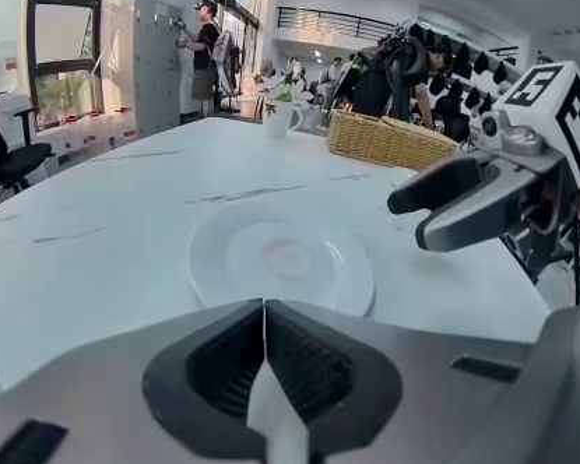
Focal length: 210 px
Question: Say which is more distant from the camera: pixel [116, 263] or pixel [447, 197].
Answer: Pixel [447, 197].

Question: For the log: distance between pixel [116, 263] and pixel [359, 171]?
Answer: Roughly 41.8 centimetres.

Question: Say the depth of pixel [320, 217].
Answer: Roughly 25.1 centimetres.

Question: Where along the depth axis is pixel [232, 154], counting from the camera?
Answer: Roughly 36.2 centimetres.

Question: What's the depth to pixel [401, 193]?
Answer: Roughly 20.1 centimetres.

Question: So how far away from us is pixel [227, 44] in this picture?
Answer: Roughly 192.2 centimetres.

